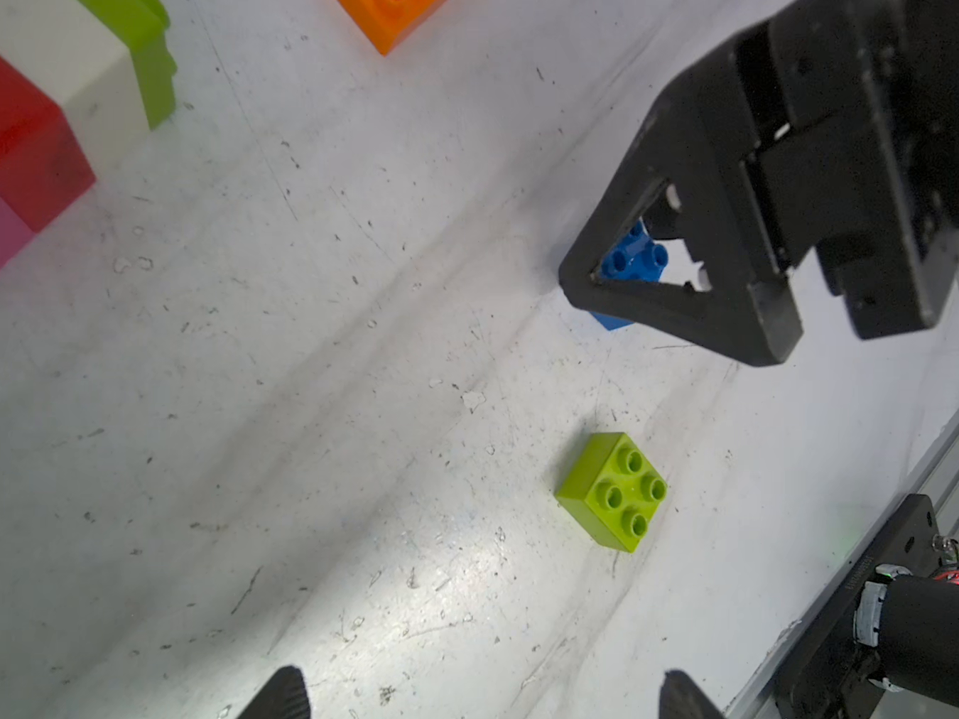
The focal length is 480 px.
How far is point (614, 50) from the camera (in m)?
0.212
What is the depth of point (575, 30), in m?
0.201
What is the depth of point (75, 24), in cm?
9.7
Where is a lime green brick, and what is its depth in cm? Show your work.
Pixel: (614, 492)
Endpoints: (588, 533), (639, 450)
Size in the image = sqrt((639 - 588)**2 + (533 - 450)**2) = 97 px
Physical size ~ 3.5 cm
Distance = focal length * physical size / size in the image = 480 * 3.5 / 97 = 17.3 cm
